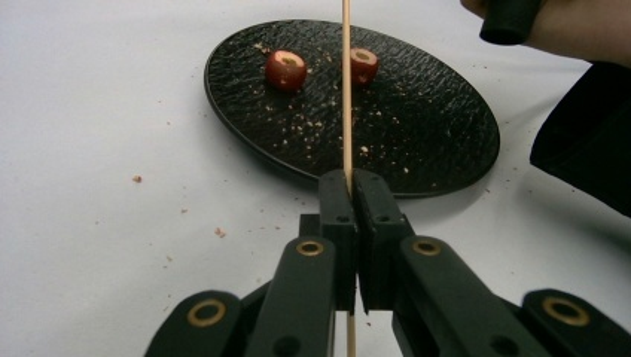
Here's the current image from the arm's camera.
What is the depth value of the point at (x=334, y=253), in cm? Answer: around 6.9 cm
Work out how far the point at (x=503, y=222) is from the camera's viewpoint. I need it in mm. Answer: around 196 mm
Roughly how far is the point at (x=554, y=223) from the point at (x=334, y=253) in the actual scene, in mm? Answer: around 200 mm
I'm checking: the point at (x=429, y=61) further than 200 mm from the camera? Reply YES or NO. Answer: YES
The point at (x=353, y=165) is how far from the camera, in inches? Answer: around 7.4 in
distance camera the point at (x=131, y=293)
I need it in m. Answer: around 0.129 m
